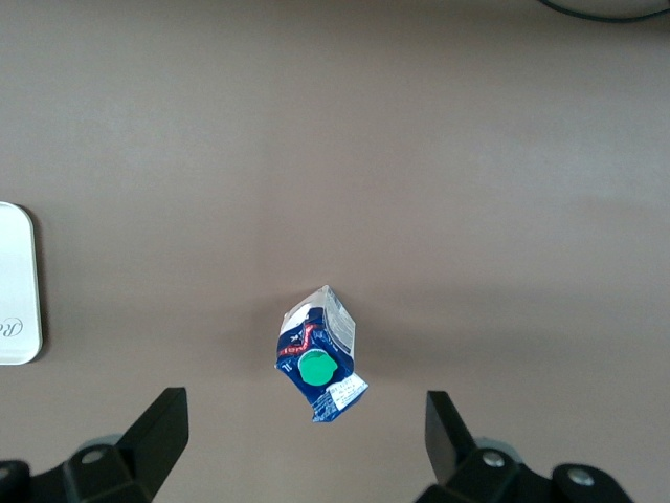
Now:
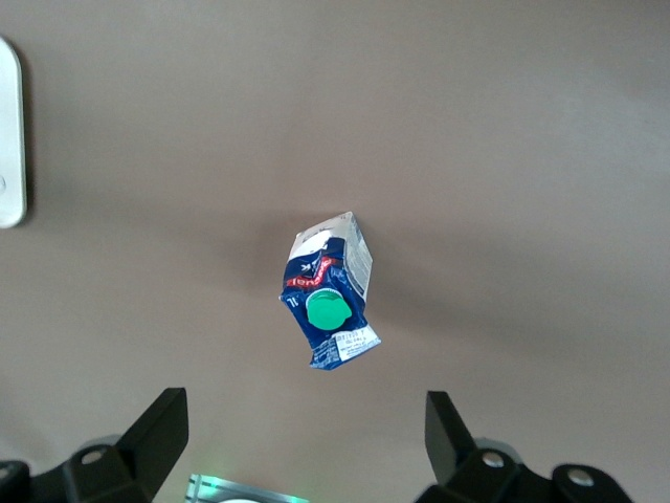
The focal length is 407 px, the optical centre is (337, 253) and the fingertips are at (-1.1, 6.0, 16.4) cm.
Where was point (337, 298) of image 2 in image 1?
[322, 354]
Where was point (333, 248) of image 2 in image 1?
[314, 316]
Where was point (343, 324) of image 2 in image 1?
[333, 376]
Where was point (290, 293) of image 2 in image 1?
[283, 360]
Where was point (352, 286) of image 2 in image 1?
[336, 345]
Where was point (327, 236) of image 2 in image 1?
[307, 308]
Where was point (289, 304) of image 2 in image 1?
[284, 370]
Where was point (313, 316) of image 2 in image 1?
[306, 376]
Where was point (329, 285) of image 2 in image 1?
[314, 346]
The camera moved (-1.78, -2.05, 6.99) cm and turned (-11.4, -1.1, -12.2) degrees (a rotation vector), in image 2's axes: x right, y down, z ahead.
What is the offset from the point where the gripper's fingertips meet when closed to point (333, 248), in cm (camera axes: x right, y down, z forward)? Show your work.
Match in image 1: (314, 316)
Lens distortion: small, but there's too little parallax to triangulate reliably
Depth ≈ 36.5 cm
Right of the camera = (x − centre x) × depth / focal length = (333 − 337) × 36.5 / 407 = -0.4 cm
Down from the camera = (y − centre y) × depth / focal length = (248 − 253) × 36.5 / 407 = -0.4 cm
Offset = (right, down, depth) − fingertips = (-0.4, -0.4, 36.5) − (-1.1, 6.0, 16.4) = (0.7, -6.4, 20.1) cm
Between the fingers? no
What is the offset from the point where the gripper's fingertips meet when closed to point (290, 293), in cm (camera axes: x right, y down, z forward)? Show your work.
Match in image 1: (283, 360)
Lens distortion: small
Without the rotation = (283, 360) rotated by (11.4, 1.1, 12.2) degrees = (280, 265)
Shift in y = 265 − 293 = -28 px
Pixels from centre = 265 − 253 = 12 px
Depth = (focal length × move down − pixels from centre × move ahead) / shift = (407 × (-2.05) − 12 × 6.99) / (-28) = (-834.35 − 83.88) / (-28) = -918.23 / (-28) = 32.8 cm
Right of the camera = (x − centre x) × depth / focal length = (290 − 337) × 32.8 / 407 = -3.8 cm
Down from the camera = (y − centre y) × depth / focal length = (293 − 253) × 32.8 / 407 = 3.2 cm
Offset = (right, down, depth) − fingertips = (-3.8, 3.2, 32.8) − (-1.1, 6.0, 16.4) = (-2.7, -2.8, 16.4) cm
Between the fingers? no
